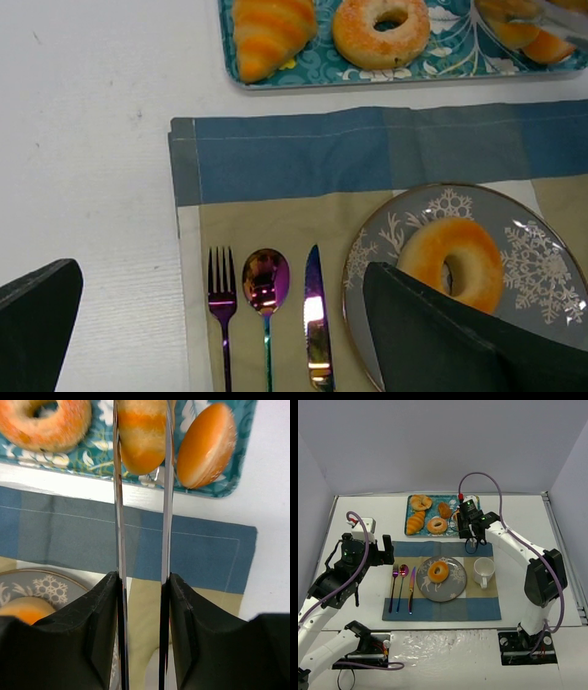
Prompt: Relative to the gripper, how far over to the left or right is the placemat located at (256, 153) (centimeters)?
Response: right by 1.9 centimeters

